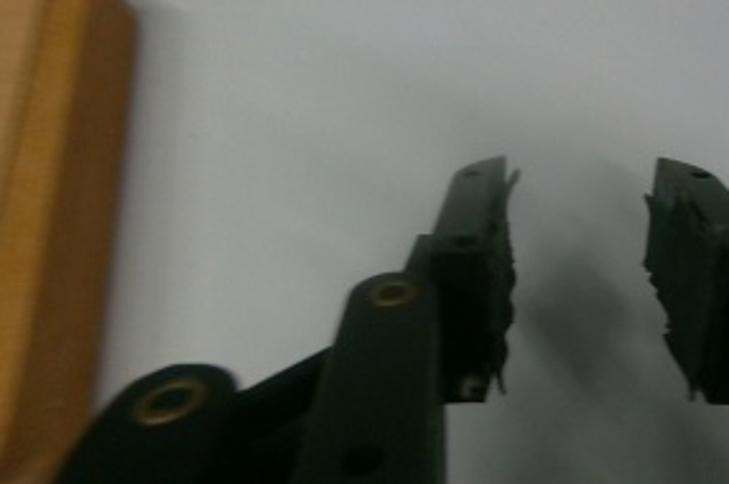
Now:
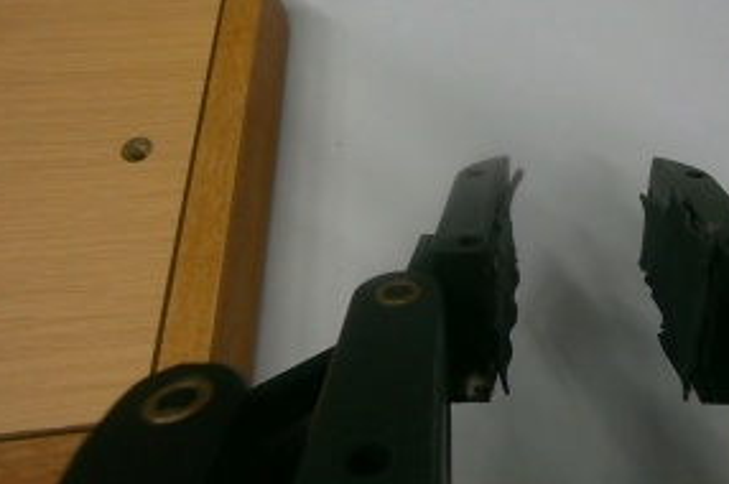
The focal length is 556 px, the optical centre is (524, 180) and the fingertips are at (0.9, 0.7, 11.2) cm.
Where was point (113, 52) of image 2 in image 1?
out of view
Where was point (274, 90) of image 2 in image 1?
[115, 89]
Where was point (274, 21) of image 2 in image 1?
[111, 18]
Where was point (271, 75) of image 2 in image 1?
[109, 73]
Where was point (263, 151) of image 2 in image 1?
[102, 152]
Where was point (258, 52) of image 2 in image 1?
[87, 50]
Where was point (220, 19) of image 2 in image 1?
[41, 19]
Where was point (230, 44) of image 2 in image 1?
[55, 44]
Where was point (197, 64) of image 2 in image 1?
[8, 67]
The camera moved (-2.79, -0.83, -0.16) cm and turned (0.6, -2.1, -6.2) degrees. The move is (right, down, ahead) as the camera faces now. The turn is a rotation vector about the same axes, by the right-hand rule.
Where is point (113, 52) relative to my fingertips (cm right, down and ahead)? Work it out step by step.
In image 1: out of view, so can't triangulate
Depth: about 12.3 cm
Right of the camera = (x - centre x) * depth / focal length = (113 - 524) * 12.3 / 556 = -9.1 cm
Down from the camera = (y - centre y) * depth / focal length = (52 - 180) * 12.3 / 556 = -2.8 cm
Offset = (right, down, depth) - fingertips = (-9.1, -2.8, 12.3) - (0.9, 0.7, 11.2) = (-10.0, -3.5, 1.1) cm
If I closed now, would that point be between the fingertips? no
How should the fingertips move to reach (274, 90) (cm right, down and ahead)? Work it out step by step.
In image 1: (115, 89)
Lens distortion: small
With the camera's turn undone = (115, 89) rotated by (-0.6, 2.1, 6.2) degrees = (158, 56)
Shift in x = 158 - 274 = -116 px
Pixels from centre = 158 - 524 = -366 px
Depth = (focal length * move right - pixels from centre * move ahead) / shift = (556 * (-2.79) - (-366) * (-0.16)) / (-116) = (-1551.24 - 58.56) / (-116) = -1609.8 / (-116) = 13.9 cm
Right of the camera = (x - centre x) * depth / focal length = (274 - 524) * 13.9 / 556 = -6.2 cm
Down from the camera = (y - centre y) * depth / focal length = (90 - 180) * 13.9 / 556 = -2.2 cm
Offset = (right, down, depth) - fingertips = (-6.2, -2.2, 13.9) - (0.9, 0.7, 11.2) = (-7.1, -2.9, 2.7) cm
If I closed now, would that point be between the fingertips? no
